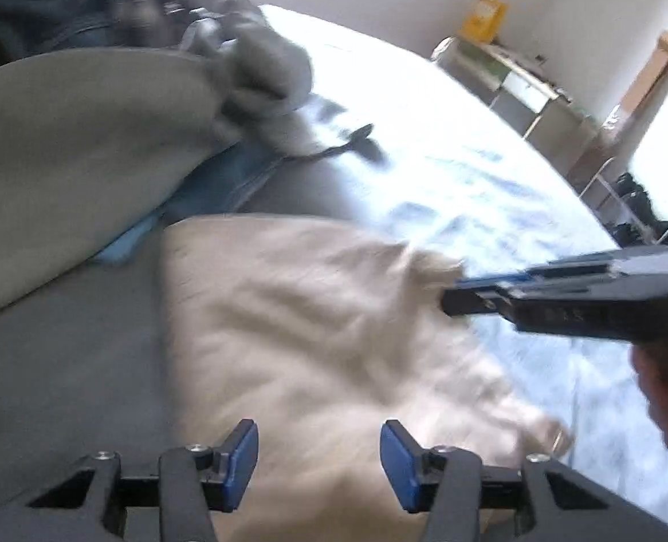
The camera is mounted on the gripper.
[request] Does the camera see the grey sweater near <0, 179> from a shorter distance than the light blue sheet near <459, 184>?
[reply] Yes
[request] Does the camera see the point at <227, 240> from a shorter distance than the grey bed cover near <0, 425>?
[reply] No
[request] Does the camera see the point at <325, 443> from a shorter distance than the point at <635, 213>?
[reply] Yes
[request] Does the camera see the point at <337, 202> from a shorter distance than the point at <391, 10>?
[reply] Yes
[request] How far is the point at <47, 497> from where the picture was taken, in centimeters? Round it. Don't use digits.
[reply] Seven centimetres
